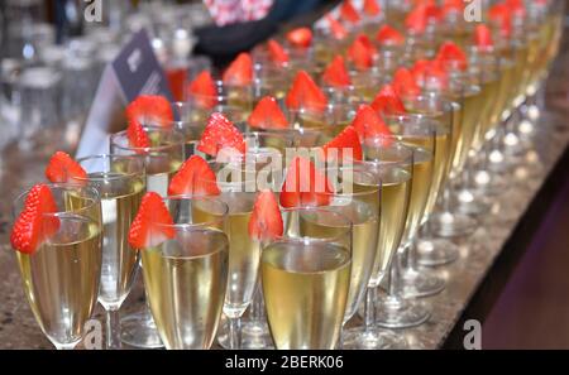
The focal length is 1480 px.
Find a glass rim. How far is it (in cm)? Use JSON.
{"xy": [62, 187], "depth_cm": 93.1}
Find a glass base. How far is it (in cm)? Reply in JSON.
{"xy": [373, 340], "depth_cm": 102.2}
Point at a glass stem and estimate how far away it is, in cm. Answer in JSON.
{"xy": [113, 328], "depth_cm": 98.1}
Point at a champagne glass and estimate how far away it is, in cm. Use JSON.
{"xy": [156, 182], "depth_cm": 100.6}
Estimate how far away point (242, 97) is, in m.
1.187
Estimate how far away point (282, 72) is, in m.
1.277
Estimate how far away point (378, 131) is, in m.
1.049
